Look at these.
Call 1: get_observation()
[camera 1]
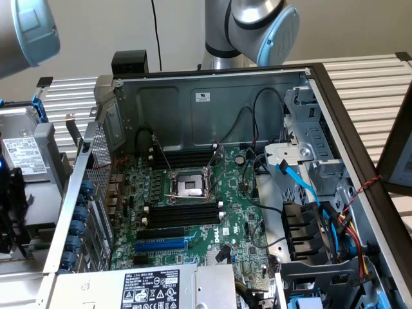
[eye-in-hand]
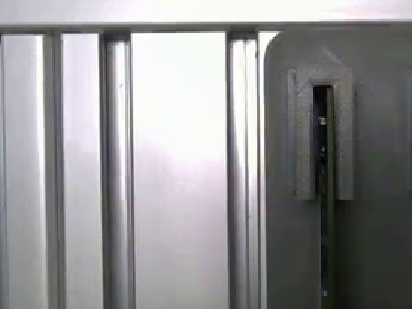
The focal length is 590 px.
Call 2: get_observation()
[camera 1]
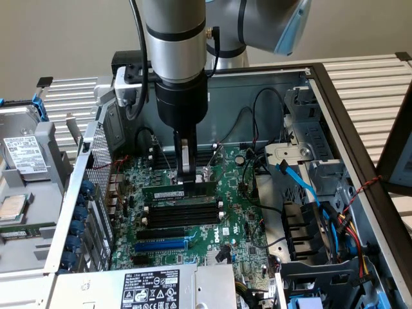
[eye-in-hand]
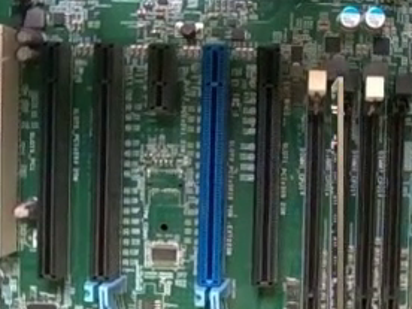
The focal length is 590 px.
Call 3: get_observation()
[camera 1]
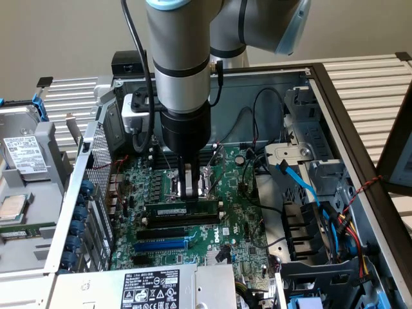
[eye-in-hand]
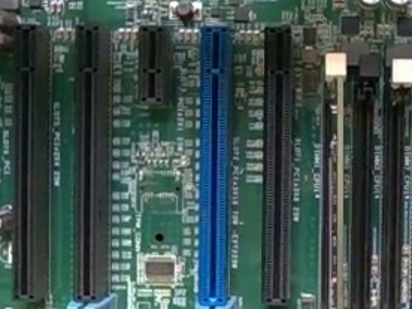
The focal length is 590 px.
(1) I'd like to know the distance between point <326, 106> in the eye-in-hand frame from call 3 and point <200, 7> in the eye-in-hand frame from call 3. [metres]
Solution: I get 0.055 m.
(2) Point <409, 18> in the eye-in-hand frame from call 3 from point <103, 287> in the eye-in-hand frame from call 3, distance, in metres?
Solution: Straight line: 0.138 m.
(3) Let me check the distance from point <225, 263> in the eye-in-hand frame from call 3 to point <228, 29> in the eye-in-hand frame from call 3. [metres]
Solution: ~0.078 m
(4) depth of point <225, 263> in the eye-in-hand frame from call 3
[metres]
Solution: It's roughly 0.198 m from the lens.
